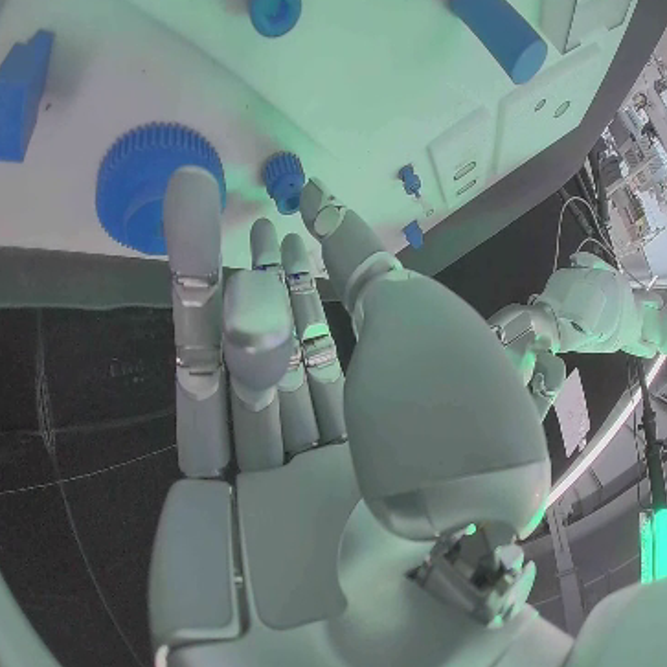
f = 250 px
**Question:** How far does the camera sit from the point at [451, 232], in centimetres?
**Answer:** Roughly 36.6 cm.

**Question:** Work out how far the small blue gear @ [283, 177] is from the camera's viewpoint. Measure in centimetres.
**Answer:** 11.2 cm or so.

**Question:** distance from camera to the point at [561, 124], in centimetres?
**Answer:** Depth: 15.5 cm.

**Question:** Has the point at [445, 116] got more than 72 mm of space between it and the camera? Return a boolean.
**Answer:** True

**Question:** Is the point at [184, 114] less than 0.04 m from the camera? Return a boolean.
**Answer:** False

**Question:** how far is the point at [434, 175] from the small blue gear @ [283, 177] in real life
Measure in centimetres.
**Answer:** It comes to 14.6 cm.

